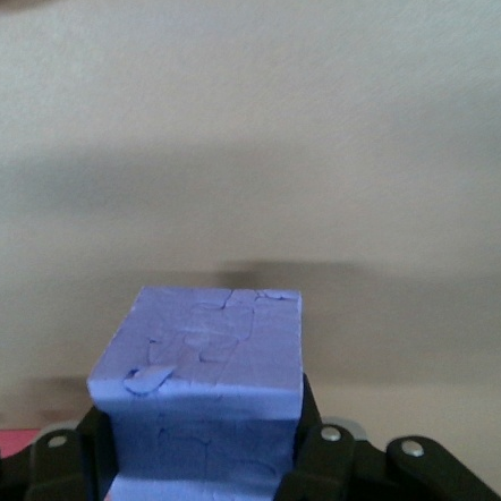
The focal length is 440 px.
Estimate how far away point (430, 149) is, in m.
0.185
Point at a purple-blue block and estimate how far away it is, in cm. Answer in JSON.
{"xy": [196, 376], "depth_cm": 11.9}
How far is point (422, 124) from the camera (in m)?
0.182
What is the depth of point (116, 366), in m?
0.124
